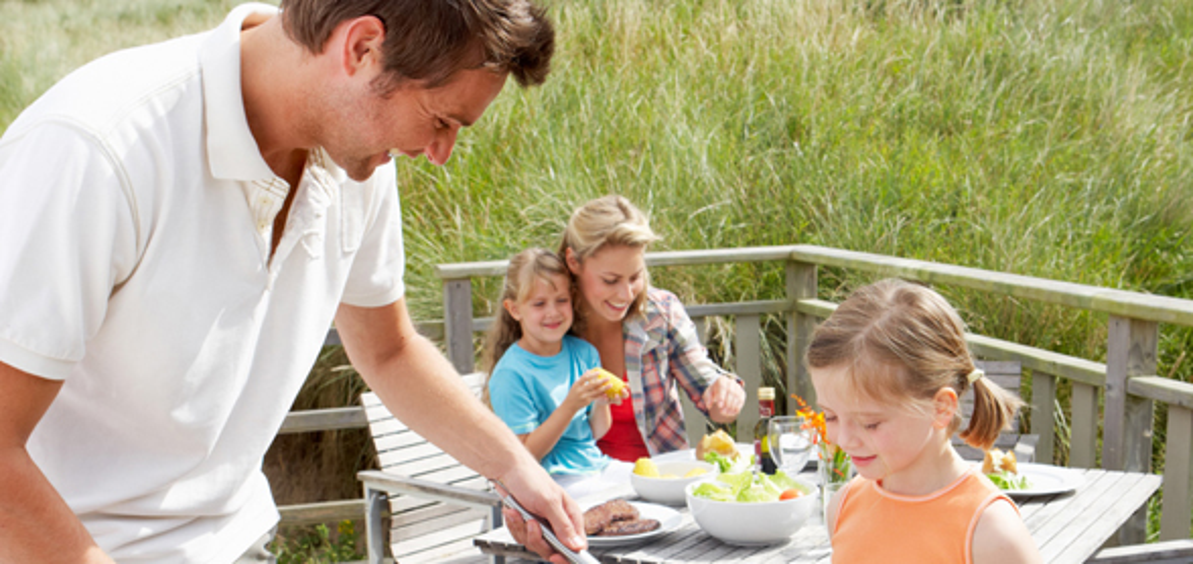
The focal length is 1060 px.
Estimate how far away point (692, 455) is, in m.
2.852
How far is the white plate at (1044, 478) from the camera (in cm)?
254.3
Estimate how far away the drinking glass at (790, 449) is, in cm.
249.6
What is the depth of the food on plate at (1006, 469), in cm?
246.9
